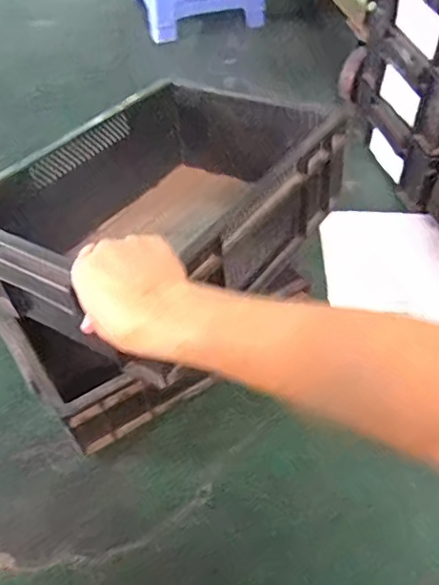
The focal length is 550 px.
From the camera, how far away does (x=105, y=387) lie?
1.897 feet

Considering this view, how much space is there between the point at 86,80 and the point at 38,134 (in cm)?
21.5

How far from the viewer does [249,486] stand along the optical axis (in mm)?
620

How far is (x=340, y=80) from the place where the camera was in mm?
1056

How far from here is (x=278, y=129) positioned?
649 mm

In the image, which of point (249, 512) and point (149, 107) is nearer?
point (249, 512)

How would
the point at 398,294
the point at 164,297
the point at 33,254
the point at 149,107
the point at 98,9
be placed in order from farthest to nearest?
the point at 98,9, the point at 398,294, the point at 149,107, the point at 33,254, the point at 164,297

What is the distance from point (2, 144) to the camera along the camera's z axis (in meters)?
1.056

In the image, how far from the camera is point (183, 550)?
22.88 inches

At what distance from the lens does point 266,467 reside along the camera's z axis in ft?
2.065

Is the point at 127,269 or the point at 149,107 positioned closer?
the point at 127,269

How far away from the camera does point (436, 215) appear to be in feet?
2.795

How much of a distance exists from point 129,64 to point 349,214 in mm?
635

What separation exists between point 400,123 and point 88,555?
2.464ft

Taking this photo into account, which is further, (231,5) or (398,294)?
(231,5)

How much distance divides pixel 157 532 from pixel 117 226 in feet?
1.146

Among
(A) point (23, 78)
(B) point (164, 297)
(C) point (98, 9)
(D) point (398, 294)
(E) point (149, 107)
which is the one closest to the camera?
(B) point (164, 297)

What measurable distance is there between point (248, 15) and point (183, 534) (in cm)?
114.1

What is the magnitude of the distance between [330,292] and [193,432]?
0.304m

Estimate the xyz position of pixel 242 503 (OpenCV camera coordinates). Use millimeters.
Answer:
(27, 242, 611)

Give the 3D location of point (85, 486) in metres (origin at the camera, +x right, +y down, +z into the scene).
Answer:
(-0.154, 0.225, 0.628)

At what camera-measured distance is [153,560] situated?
0.575 m

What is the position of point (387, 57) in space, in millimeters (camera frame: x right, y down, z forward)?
(260, -360, 852)
